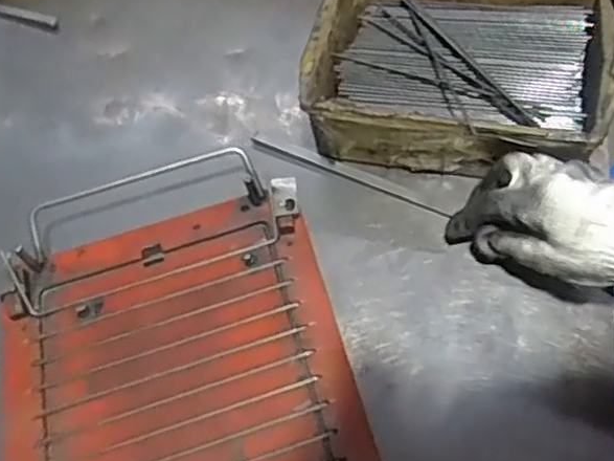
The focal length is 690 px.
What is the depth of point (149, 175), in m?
0.56
